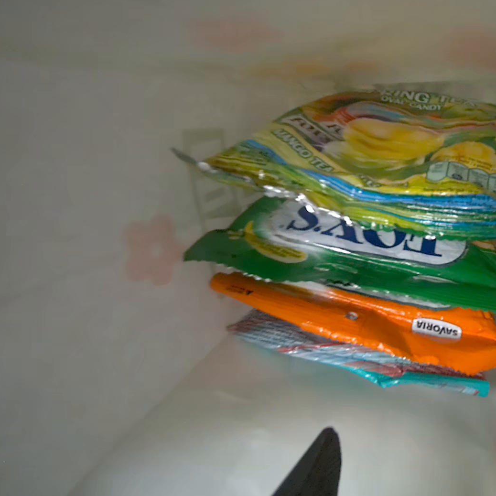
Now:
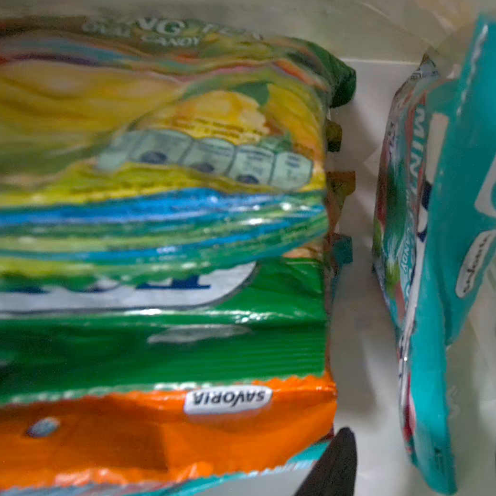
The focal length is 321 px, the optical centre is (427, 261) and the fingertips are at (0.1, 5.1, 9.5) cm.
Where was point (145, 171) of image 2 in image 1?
[456, 183]
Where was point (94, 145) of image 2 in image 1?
[408, 166]
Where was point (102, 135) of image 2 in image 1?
[408, 161]
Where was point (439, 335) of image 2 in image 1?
out of view
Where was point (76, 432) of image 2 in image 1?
[366, 322]
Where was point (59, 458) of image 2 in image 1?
[362, 332]
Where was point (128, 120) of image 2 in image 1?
[422, 154]
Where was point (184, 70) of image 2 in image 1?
[437, 126]
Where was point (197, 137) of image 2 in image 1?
[470, 167]
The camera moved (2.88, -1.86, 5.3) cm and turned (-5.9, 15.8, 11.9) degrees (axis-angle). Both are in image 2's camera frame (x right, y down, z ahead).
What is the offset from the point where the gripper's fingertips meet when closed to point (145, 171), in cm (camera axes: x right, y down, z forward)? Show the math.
Same point in image 1: (456, 183)
Lens distortion: small
Corrected for the turn = (456, 183) rotated by (5.9, -15.8, -11.9) degrees = (345, 150)
Disparity in x = 345 - 145 = 200 px
Pixels from centre = 345 - 427 = -82 px
Depth = (focal length * move right - pixels from centre * move ahead) / disparity = (321 * 2.88 - (-82) * 5.3) / 200 = (924.48 - (-434.6)) / 200 = 1359.08 / 200 = 6.8 cm
Right of the camera = (x - centre x) * depth / focal length = (145 - 427) * 6.8 / 321 = -6.0 cm
Down from the camera = (y - centre y) * depth / focal length = (171 - 261) * 6.8 / 321 = -1.9 cm
From the fingertips = (right, down, depth) - fingertips = (-6.0, -1.9, 6.8) - (0.1, 5.1, 9.5) = (-6.1, -7.0, -2.7) cm
Between the fingers? no
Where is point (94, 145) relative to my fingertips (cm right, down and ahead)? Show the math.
Same point in image 1: (408, 166)
Lens distortion: small
Corrected for the turn = (408, 166) rotated by (5.9, -15.8, -11.9) degrees = (288, 137)
Disparity in x = 288 - 94 = 194 px
Pixels from centre = 288 - 427 = -139 px
Depth = (focal length * move right - pixels from centre * move ahead) / disparity = (321 * 2.88 - (-139) * 5.3) / 194 = (924.48 - (-736.7)) / 194 = 1661.18 / 194 = 8.6 cm
Right of the camera ~ -8.9 cm
Down from the camera ~ -2.9 cm
From the fingertips = (right, down, depth) - fingertips = (-8.9, -2.9, 8.6) - (0.1, 5.1, 9.5) = (-9.0, -8.0, -0.9) cm
Between the fingers? no
